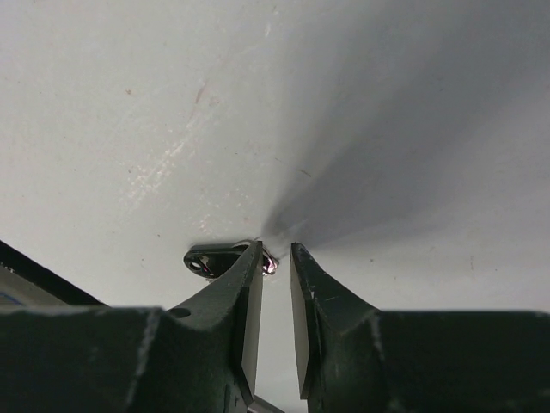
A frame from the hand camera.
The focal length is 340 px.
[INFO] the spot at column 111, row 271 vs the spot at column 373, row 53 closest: the spot at column 373, row 53
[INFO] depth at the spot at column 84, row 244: 212 millimetres
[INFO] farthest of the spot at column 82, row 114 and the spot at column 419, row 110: the spot at column 82, row 114
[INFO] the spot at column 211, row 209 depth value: 155 millimetres
